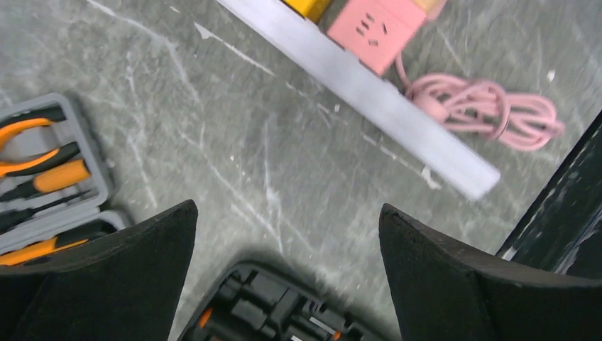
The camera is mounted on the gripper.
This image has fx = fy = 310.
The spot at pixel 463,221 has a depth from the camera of 35.7 cm.
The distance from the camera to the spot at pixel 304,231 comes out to 35.2 cm.
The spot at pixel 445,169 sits 24.5 cm from the camera.
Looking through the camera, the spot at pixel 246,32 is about 32.6 cm away.
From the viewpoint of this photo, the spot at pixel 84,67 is 32.4 cm away.
